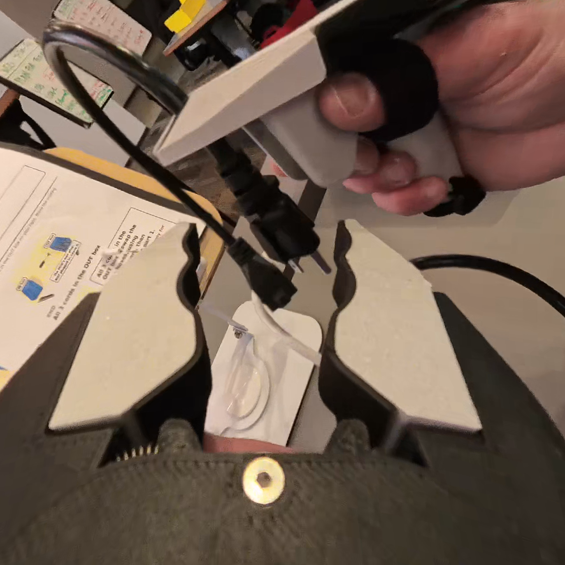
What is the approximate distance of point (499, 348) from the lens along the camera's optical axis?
287 mm

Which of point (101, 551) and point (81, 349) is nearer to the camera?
point (101, 551)

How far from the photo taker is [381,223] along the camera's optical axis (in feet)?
1.342

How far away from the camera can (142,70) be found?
0.348ft

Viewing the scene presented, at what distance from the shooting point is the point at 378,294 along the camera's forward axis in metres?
0.091

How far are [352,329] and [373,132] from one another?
84 mm

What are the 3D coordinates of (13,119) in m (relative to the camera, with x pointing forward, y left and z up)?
(1.248, 1.108, 0.676)

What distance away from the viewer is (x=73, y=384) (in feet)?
0.219

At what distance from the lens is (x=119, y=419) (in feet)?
0.204

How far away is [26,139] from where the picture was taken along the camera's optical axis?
1.223 metres

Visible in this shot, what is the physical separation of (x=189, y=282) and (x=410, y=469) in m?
0.070

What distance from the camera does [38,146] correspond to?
146.9 centimetres

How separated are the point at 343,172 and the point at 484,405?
9.9 centimetres

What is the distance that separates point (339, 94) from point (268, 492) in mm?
114

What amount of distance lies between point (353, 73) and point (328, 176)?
0.125ft

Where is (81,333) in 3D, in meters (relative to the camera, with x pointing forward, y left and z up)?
(0.077, 0.047, -0.011)

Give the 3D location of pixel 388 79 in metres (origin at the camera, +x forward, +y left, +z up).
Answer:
(0.108, -0.036, 0.069)

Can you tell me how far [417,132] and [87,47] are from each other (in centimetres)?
14.0

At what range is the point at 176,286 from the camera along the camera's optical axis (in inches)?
3.57
